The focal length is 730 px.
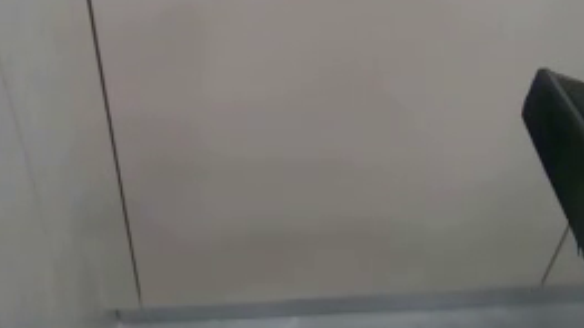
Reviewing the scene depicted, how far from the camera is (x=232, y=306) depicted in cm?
76.8

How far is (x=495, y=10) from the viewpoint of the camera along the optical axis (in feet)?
1.767

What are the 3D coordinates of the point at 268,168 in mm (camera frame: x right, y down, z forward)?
(-21, 3, 619)

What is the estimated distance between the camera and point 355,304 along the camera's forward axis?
0.802 metres

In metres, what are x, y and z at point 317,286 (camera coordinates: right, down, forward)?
(0.024, 0.127, 0.770)

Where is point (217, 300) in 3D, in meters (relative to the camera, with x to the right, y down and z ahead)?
(-0.080, 0.141, 0.758)

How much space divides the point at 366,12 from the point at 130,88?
18.6 cm

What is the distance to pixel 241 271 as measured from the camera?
725 mm

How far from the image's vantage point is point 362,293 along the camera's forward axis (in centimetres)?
78.9

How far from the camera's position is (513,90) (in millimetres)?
595

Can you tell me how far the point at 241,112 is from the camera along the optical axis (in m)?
0.578

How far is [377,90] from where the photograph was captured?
0.581 metres

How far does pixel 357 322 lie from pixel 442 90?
317mm

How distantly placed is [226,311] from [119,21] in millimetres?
376

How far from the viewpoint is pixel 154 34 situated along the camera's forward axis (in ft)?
1.694

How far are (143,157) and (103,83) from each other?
0.081m
